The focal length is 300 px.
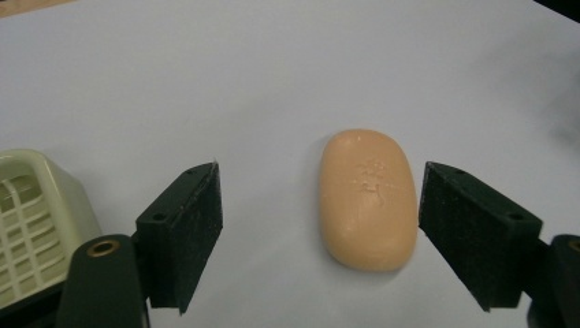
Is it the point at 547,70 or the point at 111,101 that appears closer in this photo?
the point at 111,101

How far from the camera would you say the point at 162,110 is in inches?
8.66

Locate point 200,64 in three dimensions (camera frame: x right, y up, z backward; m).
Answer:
(-0.075, 0.084, -0.249)

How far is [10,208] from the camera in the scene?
0.156 m

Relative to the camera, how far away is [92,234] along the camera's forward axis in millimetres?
152

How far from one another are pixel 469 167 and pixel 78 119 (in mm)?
281

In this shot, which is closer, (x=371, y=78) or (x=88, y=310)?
(x=88, y=310)

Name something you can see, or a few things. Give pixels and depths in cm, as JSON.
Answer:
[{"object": "peach-coloured oval bar", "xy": [370, 198], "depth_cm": 16.4}]

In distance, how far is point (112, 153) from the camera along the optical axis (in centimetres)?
19.7

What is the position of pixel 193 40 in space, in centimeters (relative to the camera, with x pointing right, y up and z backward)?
(-8.7, 11.2, -26.6)

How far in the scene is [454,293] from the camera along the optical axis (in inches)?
6.43

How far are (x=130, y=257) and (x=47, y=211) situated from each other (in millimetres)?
136

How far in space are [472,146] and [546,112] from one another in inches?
3.45

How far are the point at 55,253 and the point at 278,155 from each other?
0.134 metres

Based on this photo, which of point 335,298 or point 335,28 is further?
point 335,28

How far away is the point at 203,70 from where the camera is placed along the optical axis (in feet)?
0.806

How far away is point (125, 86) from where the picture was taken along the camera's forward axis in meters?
0.231

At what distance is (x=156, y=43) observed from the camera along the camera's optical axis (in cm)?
26.1
